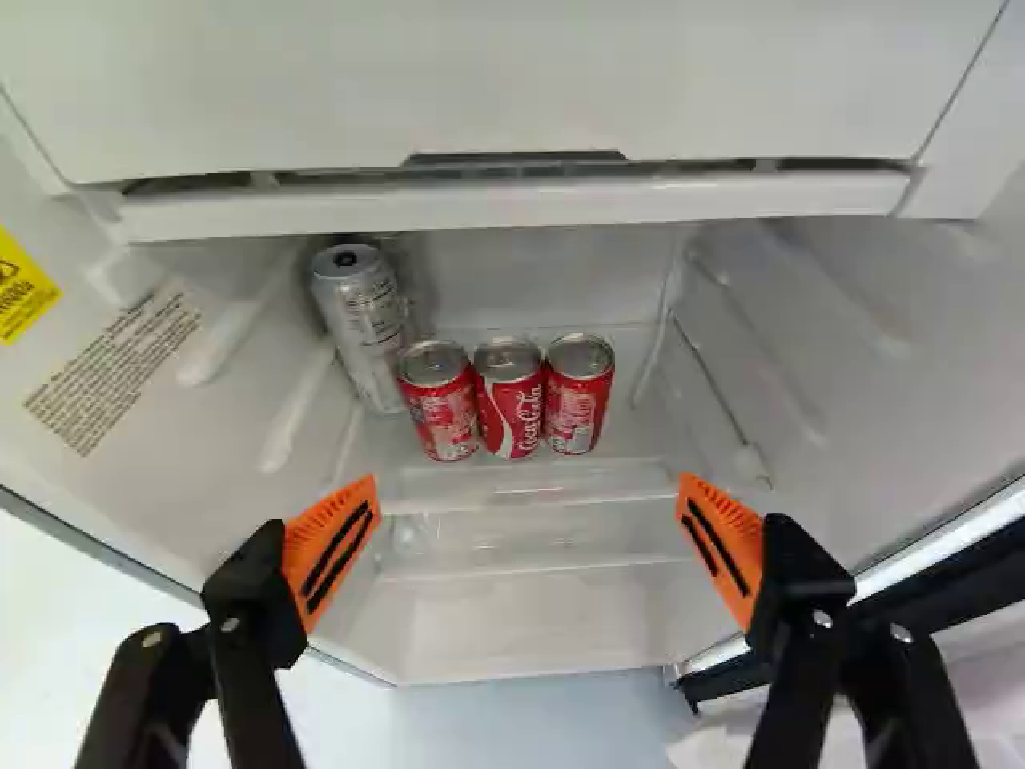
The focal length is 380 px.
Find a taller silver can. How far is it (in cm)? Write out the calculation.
Pixel: (361, 324)
Endpoints: (335, 342), (407, 311)
Span in pixels = √((407 − 335)² + (342 − 311)²) = 78 px
True span ≈ 6.5 cm
Depth = focal length × true span ÷ span in pixels = 380 × 6.5 ÷ 78 = 31.7 cm
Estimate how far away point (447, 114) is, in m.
0.130
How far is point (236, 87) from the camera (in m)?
0.120
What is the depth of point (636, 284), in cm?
50.3
